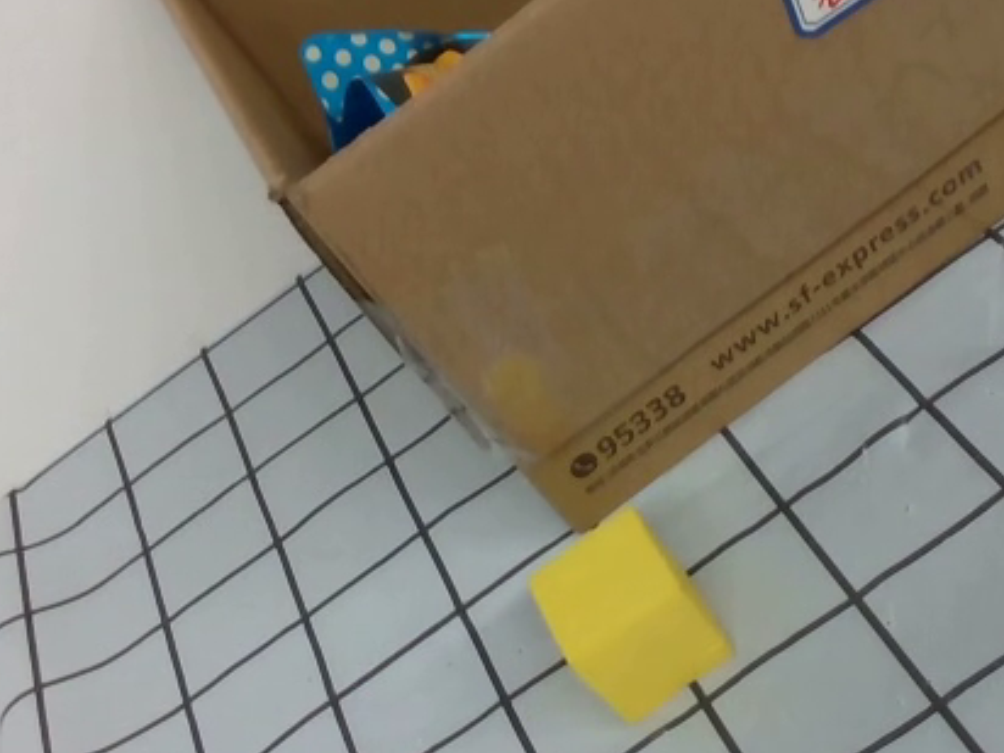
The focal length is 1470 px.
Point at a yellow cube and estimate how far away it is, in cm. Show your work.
Location: (629, 622)
Endpoints: (576, 545), (676, 689)
Size in the image = sqrt((676 - 576)**2 + (689 - 545)**2) = 175 px
Physical size ~ 4.7 cm
Depth = focal length * physical size / size in the image = 1470 * 4.7 / 175 = 39.5 cm
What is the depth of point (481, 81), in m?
0.332
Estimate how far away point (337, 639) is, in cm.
47.1
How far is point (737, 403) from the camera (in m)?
0.437
